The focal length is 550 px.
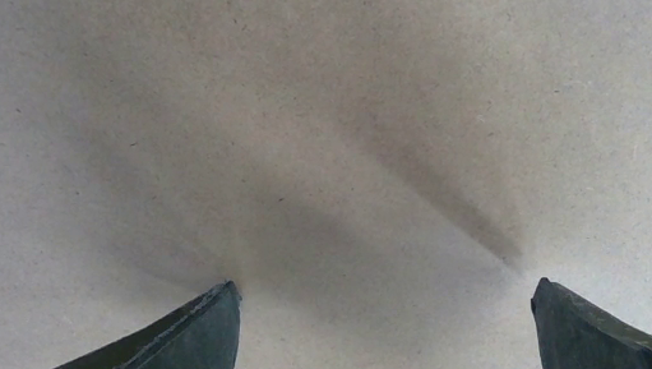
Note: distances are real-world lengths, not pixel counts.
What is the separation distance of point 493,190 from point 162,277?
3.76 inches

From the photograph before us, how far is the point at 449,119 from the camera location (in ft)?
0.448

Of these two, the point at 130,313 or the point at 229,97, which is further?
the point at 130,313

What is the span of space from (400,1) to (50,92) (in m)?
0.081

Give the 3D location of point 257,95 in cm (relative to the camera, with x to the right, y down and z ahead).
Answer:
(-1.6, -2.1, 13.4)

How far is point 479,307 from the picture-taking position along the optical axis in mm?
168

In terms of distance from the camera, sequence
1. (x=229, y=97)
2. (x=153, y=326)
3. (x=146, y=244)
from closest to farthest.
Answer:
(x=153, y=326), (x=229, y=97), (x=146, y=244)

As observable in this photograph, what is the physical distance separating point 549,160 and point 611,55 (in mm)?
30

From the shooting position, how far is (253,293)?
164mm

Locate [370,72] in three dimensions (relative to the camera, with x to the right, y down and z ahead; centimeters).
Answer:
(1.1, -2.6, 13.1)

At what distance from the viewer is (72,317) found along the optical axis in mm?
167

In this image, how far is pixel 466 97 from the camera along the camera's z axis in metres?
0.133

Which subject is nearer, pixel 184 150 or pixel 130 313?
pixel 184 150

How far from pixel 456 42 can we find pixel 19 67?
0.096m

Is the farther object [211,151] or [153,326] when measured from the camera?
[211,151]

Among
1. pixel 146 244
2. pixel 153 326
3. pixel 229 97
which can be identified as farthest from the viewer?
pixel 146 244

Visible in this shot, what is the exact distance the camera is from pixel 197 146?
141mm

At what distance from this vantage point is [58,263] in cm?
15.8

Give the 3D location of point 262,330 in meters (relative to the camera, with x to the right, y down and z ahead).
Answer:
(-0.019, 0.045, 0.171)

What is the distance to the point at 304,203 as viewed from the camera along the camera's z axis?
14.9cm

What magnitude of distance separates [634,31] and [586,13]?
14 mm

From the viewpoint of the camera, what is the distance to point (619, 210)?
0.150 metres

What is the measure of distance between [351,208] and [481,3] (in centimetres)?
6.1
